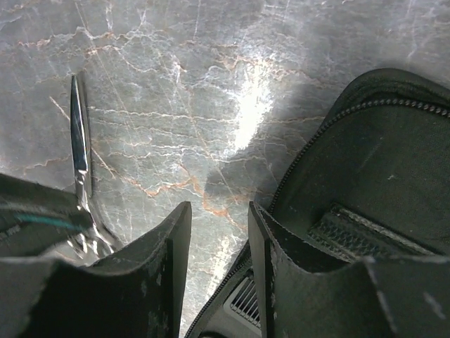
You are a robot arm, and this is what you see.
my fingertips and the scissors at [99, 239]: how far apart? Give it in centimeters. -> About 12.4 cm.
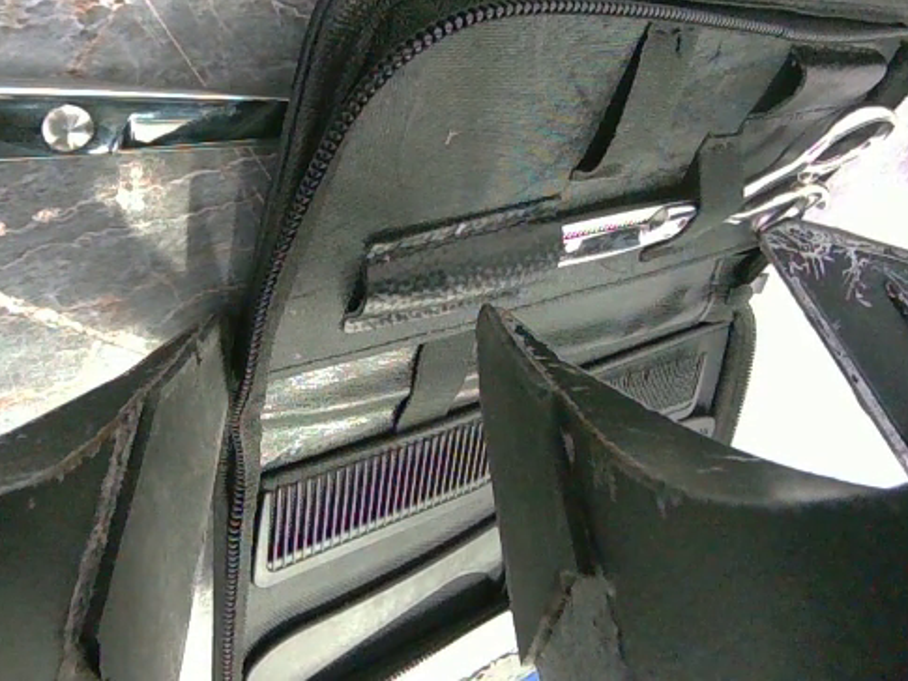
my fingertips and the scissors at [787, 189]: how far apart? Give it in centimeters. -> About 16.0 cm.
